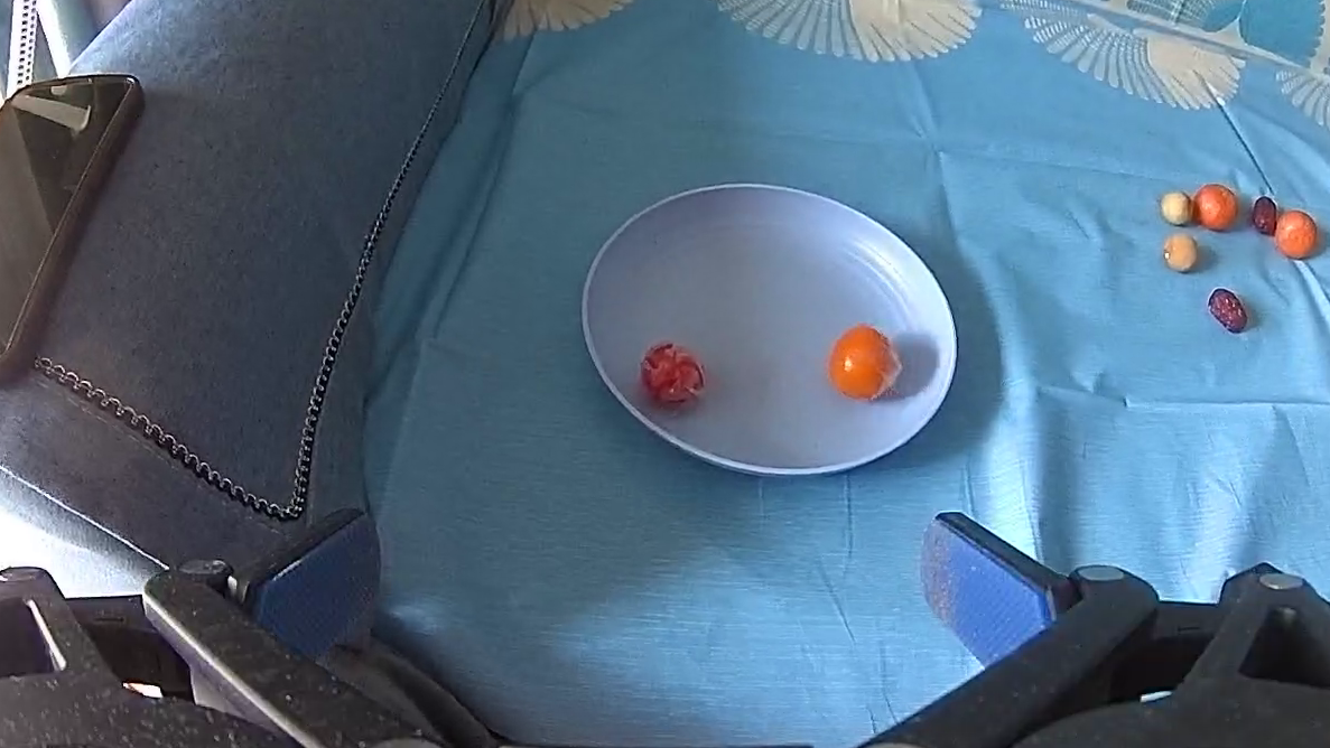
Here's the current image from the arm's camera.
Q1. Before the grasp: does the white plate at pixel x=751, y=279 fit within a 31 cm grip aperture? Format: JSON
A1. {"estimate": true}

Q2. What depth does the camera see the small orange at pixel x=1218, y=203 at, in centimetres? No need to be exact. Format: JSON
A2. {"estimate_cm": 51}

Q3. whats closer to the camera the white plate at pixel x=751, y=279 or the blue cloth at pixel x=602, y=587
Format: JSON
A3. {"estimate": "blue cloth"}

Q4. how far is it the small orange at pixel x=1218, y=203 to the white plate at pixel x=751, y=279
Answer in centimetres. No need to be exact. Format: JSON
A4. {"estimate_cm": 37}

